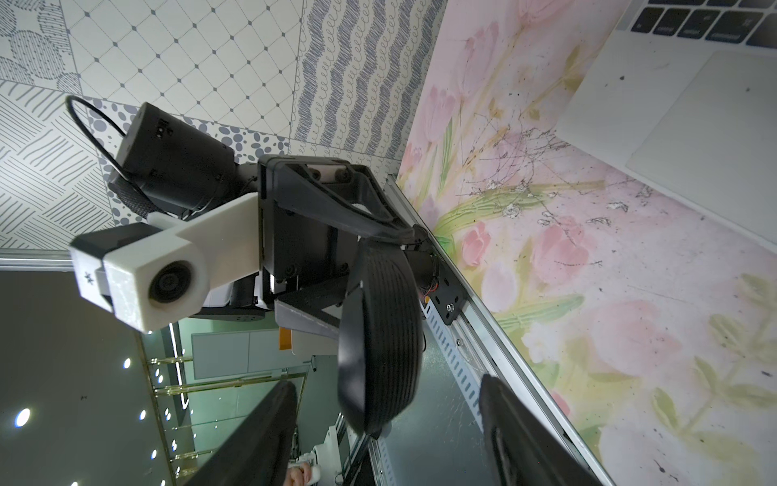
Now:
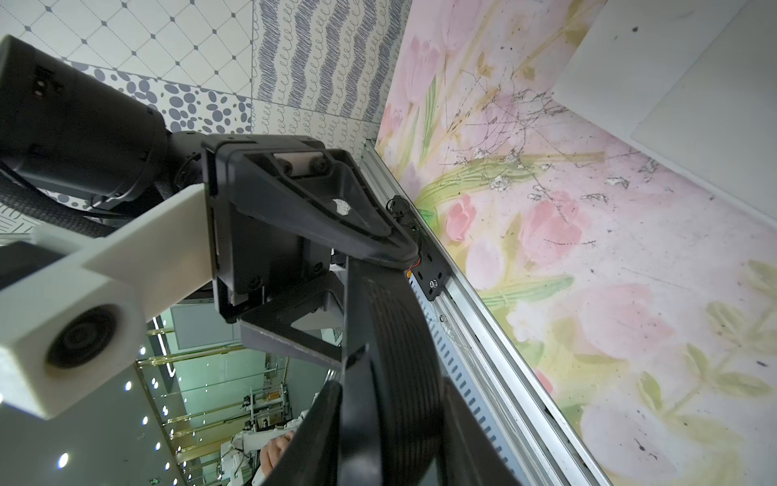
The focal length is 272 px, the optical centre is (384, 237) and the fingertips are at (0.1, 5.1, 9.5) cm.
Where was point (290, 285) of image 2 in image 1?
[320, 280]
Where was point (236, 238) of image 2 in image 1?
[277, 233]
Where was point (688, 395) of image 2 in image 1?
[701, 410]
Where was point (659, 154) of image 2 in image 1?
[651, 180]
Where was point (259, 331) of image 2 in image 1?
[290, 309]
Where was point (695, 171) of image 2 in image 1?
[684, 194]
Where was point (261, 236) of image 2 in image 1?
[296, 233]
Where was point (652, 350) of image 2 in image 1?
[663, 365]
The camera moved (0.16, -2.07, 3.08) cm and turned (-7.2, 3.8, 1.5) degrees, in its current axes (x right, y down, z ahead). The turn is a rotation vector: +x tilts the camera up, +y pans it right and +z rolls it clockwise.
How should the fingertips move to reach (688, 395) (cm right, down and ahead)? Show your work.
Same point in image 1: (701, 410)
Lens distortion: small
With the camera's turn undone = (701, 410) rotated by (7.2, -3.8, -1.5) degrees = (647, 349)
Disparity in y = 349 - 395 = -46 px
Pixels from centre = 349 - 237 = 112 px
Depth = (focal length * move down - pixels from centre * move ahead) / disparity = (272 * (-2.07) - 112 * 3.08) / (-46) = (-563.04 - 344.96) / (-46) = -908 / (-46) = 19.7 cm
Right of the camera ≈ 22.0 cm
Down from the camera ≈ 10.7 cm
Offset = (right, down, depth) - fingertips = (22.0, 10.7, 19.7) - (0.1, 5.1, 9.5) = (21.9, 5.6, 10.2) cm
Between the fingers? no
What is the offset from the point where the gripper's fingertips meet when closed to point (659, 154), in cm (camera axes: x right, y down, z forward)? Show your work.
Same point in image 1: (651, 180)
Lens distortion: small
With the camera's turn undone = (651, 180) rotated by (7.2, -3.8, -1.5) degrees = (624, 141)
Disparity in x = 624 - 659 = -35 px
Pixels from centre = 624 - 384 = 240 px
Depth = (focal length * move right - pixels from centre * move ahead) / disparity = (272 * 0.16 - 240 * 3.08) / (-35) = (43.52 - 739.2) / (-35) = -695.68 / (-35) = 19.9 cm
Right of the camera ≈ 20.1 cm
Down from the camera ≈ -5.7 cm
Offset = (right, down, depth) - fingertips = (20.1, -5.7, 19.9) - (0.1, 5.1, 9.5) = (20.0, -10.8, 10.4) cm
Between the fingers? no
